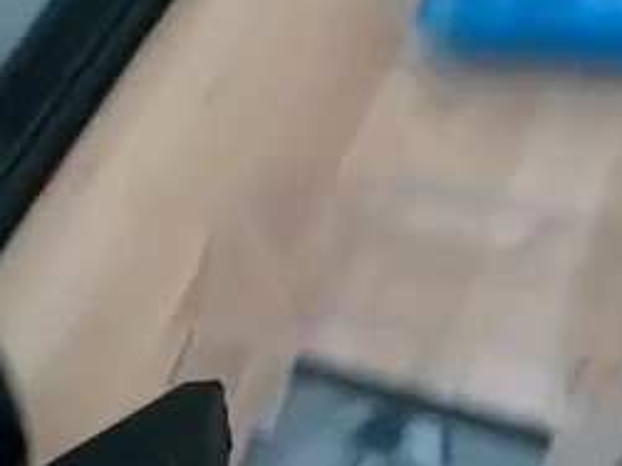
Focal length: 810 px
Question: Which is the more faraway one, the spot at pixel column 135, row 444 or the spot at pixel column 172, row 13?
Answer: The spot at pixel column 172, row 13

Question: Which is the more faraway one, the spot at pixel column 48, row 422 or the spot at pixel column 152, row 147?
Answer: The spot at pixel column 152, row 147

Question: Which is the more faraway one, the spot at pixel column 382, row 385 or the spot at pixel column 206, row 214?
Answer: The spot at pixel column 206, row 214

